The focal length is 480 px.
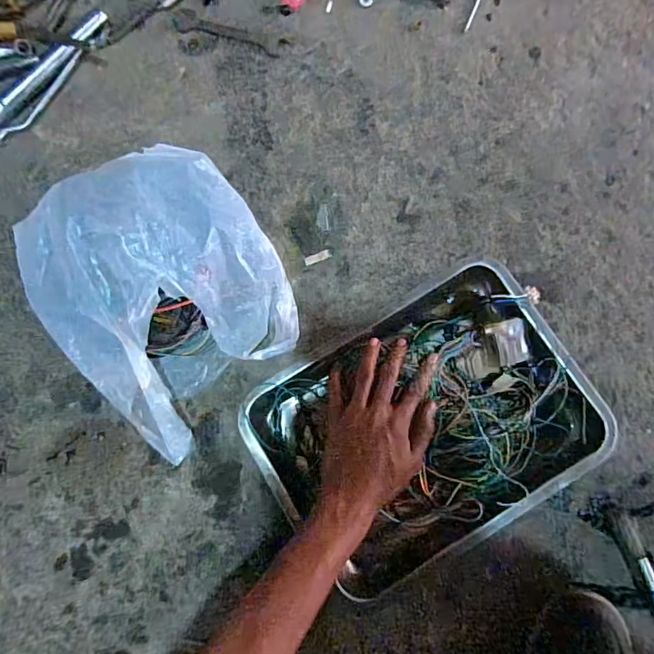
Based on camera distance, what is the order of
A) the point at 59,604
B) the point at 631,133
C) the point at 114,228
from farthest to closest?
the point at 631,133, the point at 59,604, the point at 114,228

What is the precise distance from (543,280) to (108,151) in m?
0.58

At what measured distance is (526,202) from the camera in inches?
23.78

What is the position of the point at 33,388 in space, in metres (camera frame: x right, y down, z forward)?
(-0.361, 0.075, 0.584)

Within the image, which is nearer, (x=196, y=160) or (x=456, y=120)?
(x=196, y=160)

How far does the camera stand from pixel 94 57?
2.066ft

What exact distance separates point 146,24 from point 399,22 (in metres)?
0.34

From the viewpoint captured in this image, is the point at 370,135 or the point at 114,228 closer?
the point at 114,228

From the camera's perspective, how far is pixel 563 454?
20.40 inches

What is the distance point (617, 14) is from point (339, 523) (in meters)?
0.73

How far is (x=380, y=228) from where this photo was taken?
60.3 cm

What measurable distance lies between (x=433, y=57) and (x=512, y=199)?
0.22 metres

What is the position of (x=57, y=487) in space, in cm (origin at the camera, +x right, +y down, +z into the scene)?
(-32.3, 19.2, 57.0)

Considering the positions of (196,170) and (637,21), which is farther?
(637,21)

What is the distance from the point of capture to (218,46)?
2.083ft

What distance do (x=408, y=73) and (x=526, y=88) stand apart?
15.6 centimetres

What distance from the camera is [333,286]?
595 mm

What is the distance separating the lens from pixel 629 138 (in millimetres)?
611

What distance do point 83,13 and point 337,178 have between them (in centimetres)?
41.0

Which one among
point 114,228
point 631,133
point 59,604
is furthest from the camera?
point 631,133

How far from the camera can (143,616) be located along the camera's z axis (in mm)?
538

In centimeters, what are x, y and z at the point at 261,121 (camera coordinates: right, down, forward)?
(-8.5, -26.8, 62.2)

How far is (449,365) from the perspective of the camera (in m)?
0.56
